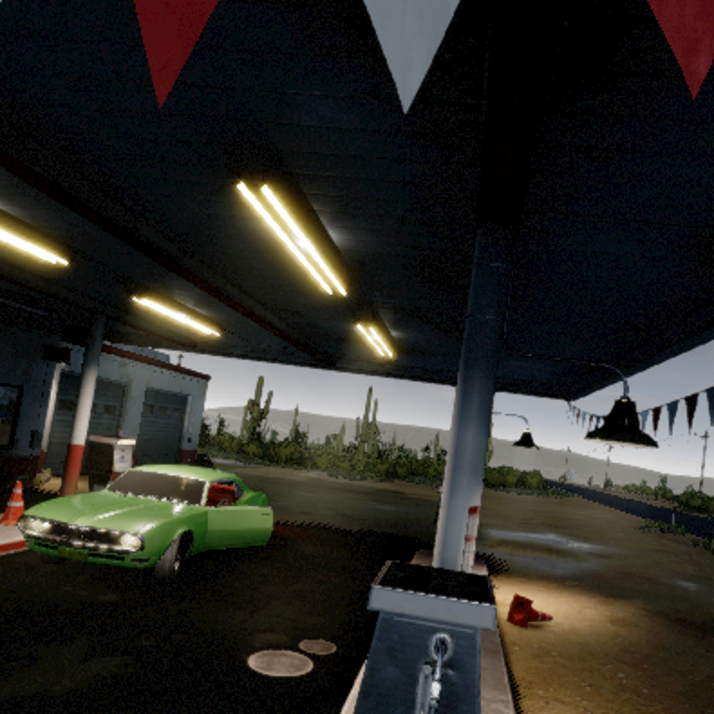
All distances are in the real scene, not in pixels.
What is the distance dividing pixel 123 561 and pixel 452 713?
6.25 m

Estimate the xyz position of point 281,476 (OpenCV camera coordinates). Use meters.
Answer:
(-4.12, 6.74, 32.29)

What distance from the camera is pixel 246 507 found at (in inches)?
392

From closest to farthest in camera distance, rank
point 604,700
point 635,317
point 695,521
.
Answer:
point 604,700
point 635,317
point 695,521

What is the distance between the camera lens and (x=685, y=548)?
19077 mm

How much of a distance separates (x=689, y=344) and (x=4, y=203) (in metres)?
7.43

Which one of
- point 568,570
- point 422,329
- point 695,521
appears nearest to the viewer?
point 422,329

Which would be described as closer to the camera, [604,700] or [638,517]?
[604,700]

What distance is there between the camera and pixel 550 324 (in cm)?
764

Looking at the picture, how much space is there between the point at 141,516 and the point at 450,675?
21.3 feet

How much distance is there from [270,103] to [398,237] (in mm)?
2058

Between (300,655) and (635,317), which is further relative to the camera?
(635,317)

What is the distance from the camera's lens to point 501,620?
8.26 meters

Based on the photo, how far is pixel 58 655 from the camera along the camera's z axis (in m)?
5.58

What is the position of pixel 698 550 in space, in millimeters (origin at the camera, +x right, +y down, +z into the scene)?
(11953, 6754, 18803)

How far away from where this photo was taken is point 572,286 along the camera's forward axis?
5.91 metres

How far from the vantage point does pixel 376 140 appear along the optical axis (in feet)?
12.2

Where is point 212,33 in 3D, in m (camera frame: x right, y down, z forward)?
(-0.68, -1.55, 3.01)

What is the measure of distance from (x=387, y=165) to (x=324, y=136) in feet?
1.57

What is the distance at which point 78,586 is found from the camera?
773 cm

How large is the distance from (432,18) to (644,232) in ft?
12.4

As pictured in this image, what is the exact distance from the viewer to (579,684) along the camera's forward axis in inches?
239

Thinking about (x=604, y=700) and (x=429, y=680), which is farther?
(x=604, y=700)
